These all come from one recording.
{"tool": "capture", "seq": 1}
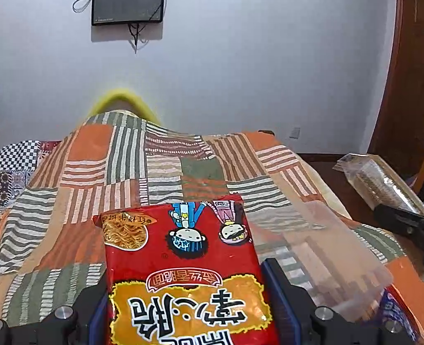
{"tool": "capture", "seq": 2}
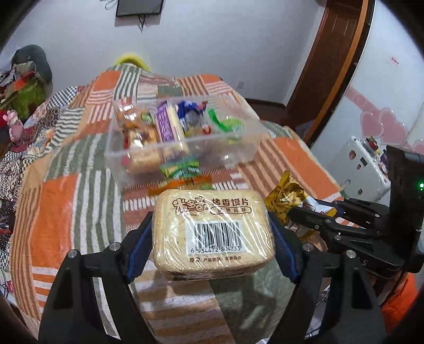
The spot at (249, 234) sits 0.1 metres from the camera.
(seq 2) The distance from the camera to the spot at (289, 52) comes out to 1.5 metres.
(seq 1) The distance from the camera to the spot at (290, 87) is 1.7 metres.
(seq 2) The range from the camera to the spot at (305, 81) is 1.7 metres.
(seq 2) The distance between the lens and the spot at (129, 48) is 1.0 metres.
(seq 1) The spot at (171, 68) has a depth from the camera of 1.4 metres.
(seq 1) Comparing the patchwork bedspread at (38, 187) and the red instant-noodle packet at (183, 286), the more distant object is the patchwork bedspread.
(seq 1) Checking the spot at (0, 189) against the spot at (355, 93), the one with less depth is the spot at (0, 189).
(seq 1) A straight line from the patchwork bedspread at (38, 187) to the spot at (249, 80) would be 1.4 metres long.
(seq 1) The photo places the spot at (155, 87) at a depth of 1.4 metres.
